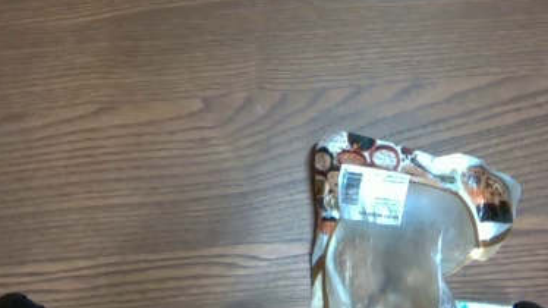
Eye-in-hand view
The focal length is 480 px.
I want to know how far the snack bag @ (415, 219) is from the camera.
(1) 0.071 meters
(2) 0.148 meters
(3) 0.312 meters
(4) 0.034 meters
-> (3) 0.312 meters
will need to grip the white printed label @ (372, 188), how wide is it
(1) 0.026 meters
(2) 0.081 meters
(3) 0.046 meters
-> (3) 0.046 meters
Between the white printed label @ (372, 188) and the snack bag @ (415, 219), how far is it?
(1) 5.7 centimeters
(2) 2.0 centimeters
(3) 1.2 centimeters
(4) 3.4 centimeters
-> (4) 3.4 centimeters
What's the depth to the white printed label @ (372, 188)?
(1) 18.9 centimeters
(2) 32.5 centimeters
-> (2) 32.5 centimeters
